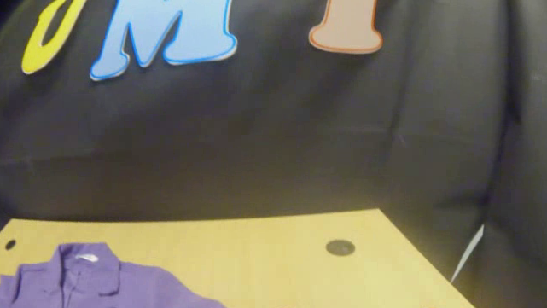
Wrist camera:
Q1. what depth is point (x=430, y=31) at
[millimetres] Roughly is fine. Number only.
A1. 506

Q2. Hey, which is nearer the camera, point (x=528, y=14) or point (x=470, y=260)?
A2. point (x=528, y=14)

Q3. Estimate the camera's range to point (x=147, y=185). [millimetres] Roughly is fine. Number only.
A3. 588

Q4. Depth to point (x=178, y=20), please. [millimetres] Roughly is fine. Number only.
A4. 467

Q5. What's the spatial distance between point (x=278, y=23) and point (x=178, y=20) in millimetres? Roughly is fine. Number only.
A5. 204

